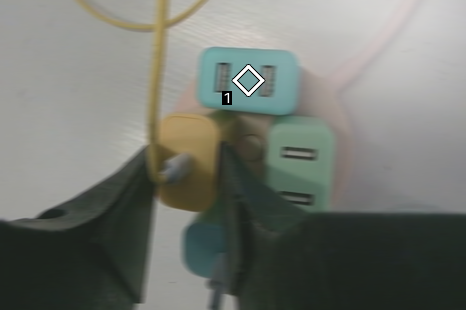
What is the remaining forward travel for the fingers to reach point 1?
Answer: Looks like 14 mm.
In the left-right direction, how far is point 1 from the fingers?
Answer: Estimate: 24 mm to the right.
